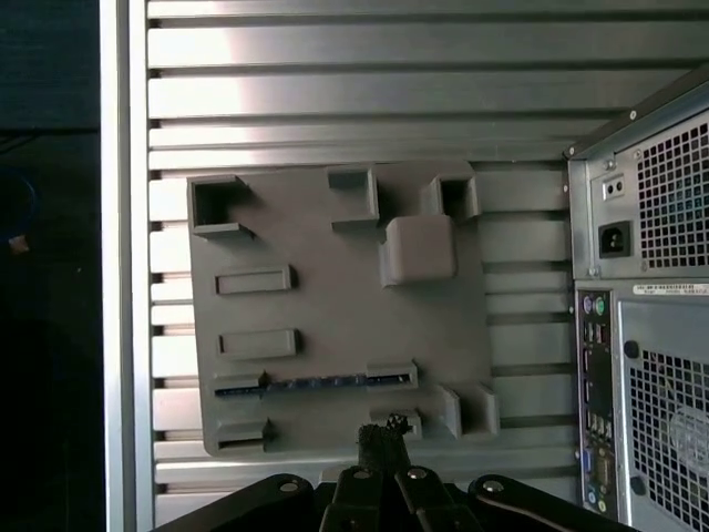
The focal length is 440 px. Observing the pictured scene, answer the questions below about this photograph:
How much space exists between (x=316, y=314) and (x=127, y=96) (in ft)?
0.729

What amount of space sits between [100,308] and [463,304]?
1065 mm

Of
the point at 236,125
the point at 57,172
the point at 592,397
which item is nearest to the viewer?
the point at 592,397

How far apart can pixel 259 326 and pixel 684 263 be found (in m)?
0.269

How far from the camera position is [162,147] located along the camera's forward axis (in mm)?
335

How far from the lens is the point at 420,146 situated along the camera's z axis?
0.338 metres

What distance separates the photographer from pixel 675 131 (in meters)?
0.242

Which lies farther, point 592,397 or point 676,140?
point 592,397

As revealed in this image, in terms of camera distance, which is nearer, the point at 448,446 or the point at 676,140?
the point at 676,140

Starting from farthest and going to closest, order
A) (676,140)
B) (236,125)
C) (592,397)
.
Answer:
1. (236,125)
2. (592,397)
3. (676,140)

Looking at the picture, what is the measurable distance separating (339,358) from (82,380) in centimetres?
105.0

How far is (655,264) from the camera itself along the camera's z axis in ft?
0.853

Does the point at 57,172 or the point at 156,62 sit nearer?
the point at 156,62

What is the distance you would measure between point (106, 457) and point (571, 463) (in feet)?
1.155

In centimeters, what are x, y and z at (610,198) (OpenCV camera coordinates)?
(17.9, -5.1, 30.3)

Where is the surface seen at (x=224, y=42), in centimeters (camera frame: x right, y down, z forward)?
(-10.0, -17.8, 33.8)

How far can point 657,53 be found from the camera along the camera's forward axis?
34.5cm

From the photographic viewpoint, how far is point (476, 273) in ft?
1.087

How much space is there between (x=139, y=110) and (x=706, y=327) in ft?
1.272

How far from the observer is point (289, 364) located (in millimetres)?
324

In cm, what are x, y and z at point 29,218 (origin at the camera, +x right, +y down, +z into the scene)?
(-83.5, -13.7, 112.0)

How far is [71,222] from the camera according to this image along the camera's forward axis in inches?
44.03

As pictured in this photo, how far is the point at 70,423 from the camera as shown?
3.600ft
